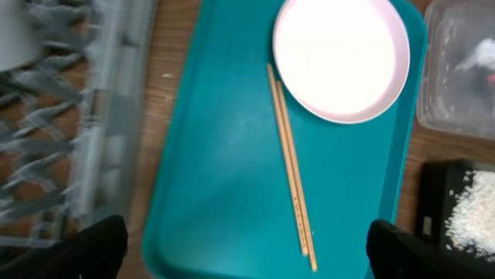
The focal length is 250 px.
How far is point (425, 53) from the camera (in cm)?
34.5
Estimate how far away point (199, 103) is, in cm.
30.1
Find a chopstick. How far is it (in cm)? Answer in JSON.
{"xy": [305, 232], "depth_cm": 31.6}
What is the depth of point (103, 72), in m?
0.188
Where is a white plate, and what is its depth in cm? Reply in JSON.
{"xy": [341, 42], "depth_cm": 33.2}
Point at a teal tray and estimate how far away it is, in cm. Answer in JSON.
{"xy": [220, 233], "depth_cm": 30.0}
